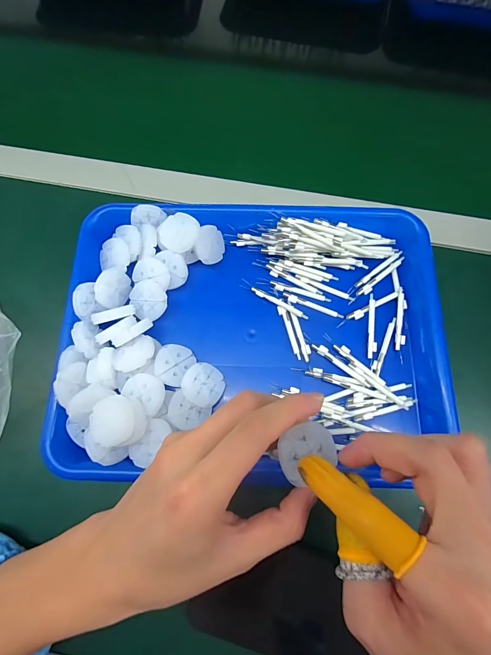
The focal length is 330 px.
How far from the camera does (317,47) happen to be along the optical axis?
51.3 centimetres

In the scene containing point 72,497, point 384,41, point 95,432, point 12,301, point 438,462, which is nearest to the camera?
point 438,462

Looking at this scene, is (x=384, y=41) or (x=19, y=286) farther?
(x=384, y=41)

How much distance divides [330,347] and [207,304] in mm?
120

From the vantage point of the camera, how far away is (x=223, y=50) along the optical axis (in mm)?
527

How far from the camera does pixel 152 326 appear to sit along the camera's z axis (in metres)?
0.29

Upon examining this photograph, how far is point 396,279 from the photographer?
31.7 centimetres

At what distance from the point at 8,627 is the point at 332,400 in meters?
0.26

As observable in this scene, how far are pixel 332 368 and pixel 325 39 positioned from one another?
52.2 centimetres

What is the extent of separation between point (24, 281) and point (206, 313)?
7.72 inches

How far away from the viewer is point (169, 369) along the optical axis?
27.6cm

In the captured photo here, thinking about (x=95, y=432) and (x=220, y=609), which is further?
(x=220, y=609)

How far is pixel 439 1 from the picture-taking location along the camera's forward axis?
1.389 feet

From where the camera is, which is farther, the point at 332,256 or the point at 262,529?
the point at 332,256

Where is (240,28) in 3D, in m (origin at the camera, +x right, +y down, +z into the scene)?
(-0.007, -0.455, 0.500)

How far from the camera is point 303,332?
30.1cm

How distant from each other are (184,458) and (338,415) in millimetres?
153

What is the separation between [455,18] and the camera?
432 millimetres

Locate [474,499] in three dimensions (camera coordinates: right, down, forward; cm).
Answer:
(10.0, 7.5, 14.4)

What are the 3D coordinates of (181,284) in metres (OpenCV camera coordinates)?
(-0.060, -0.040, 0.304)

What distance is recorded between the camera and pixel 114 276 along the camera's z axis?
29.1cm

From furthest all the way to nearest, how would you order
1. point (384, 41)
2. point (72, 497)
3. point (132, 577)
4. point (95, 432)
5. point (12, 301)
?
1. point (384, 41)
2. point (12, 301)
3. point (72, 497)
4. point (95, 432)
5. point (132, 577)

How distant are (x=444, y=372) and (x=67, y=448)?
1.031 feet
